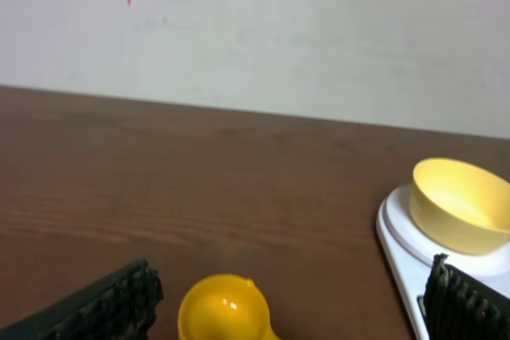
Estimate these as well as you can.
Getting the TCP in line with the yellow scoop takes 0.054 metres left and 0.130 metres down.
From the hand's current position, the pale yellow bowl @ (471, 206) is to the right.
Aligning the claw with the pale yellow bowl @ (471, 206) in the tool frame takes 0.201 metres right and 0.117 metres down.
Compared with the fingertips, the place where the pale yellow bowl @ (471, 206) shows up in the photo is higher.
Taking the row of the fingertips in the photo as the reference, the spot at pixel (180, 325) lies below it.
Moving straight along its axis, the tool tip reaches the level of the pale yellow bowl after 0.228 metres.
